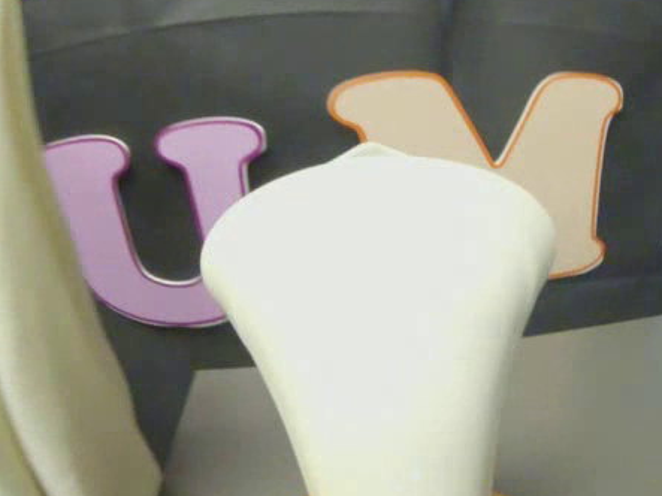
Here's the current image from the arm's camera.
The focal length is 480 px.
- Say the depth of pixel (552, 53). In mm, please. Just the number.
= 483
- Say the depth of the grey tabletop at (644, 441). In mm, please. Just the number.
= 306
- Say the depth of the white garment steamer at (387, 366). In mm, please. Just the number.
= 101
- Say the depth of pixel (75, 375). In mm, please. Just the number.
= 226
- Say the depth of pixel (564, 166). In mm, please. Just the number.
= 532
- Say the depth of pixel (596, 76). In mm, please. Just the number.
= 488
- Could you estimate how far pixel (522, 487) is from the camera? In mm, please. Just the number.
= 290
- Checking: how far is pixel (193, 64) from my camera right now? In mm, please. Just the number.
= 495
